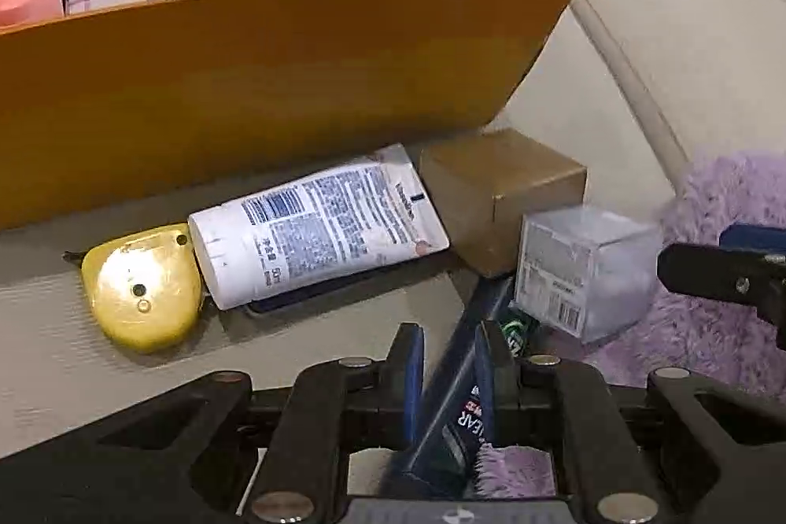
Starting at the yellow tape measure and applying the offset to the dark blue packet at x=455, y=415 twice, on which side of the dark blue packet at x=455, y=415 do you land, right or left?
Right.
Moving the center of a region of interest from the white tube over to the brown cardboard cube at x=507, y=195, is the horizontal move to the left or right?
Right.
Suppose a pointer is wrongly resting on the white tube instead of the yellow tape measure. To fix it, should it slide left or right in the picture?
Left.
